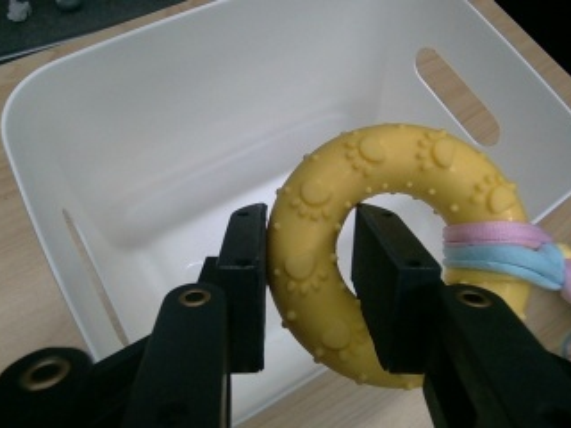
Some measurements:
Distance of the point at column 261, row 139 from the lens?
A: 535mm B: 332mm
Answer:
B
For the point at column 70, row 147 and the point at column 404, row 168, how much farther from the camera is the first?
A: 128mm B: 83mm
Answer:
A
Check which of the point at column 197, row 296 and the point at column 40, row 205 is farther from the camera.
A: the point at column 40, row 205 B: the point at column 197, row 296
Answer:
A
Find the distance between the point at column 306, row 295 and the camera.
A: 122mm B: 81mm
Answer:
B
